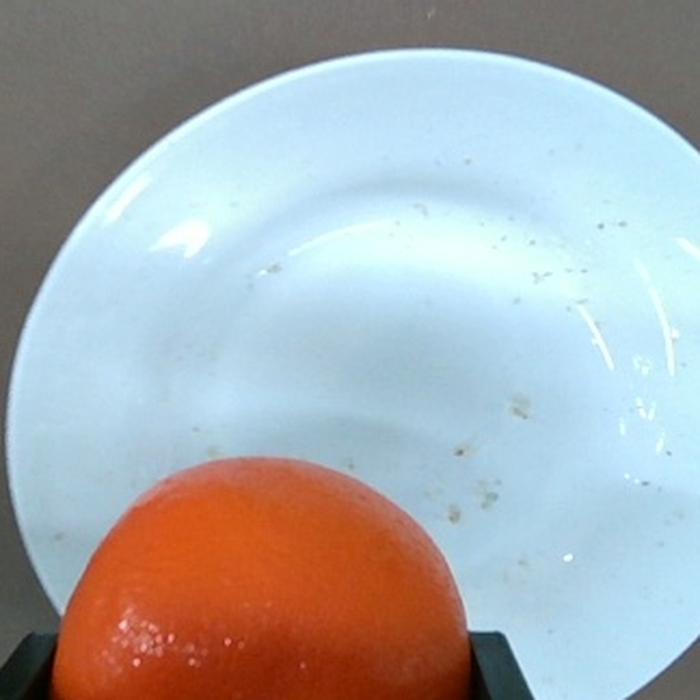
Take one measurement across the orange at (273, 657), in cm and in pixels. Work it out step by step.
Physical span ≈ 6.9 cm
Endpoints: (57, 657), (467, 657)
Span in the image = 467 - 57 = 410 px
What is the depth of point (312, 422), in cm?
25.9
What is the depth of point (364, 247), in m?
0.24
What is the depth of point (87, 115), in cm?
23.4
